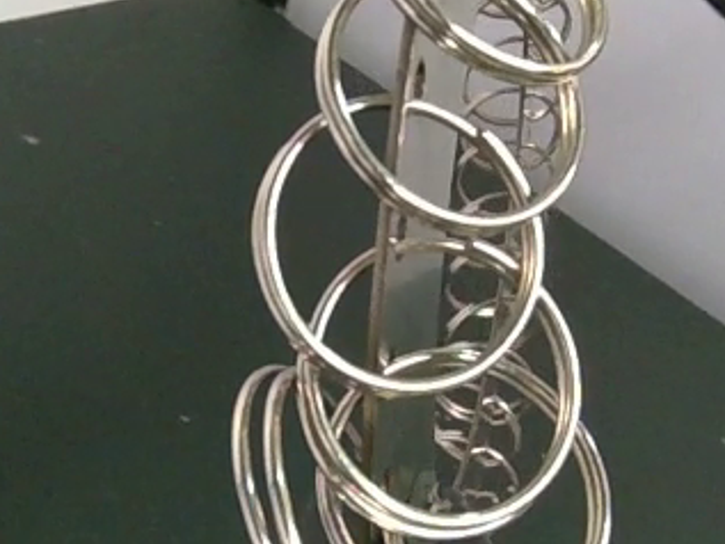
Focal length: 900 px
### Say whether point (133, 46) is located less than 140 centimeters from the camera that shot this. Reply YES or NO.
YES

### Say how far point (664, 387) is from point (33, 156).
44.6 centimeters

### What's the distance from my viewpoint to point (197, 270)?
55.9 centimeters

